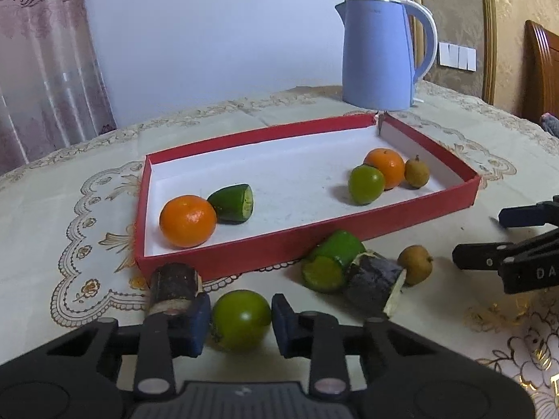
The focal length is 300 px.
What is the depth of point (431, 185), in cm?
26.9
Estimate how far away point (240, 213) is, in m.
0.238
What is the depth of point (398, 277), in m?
0.148
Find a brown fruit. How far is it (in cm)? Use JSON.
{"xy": [415, 257], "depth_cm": 17.0}
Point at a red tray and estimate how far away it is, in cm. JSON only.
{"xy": [198, 168], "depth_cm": 33.9}
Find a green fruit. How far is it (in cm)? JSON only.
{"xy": [366, 185], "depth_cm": 24.1}
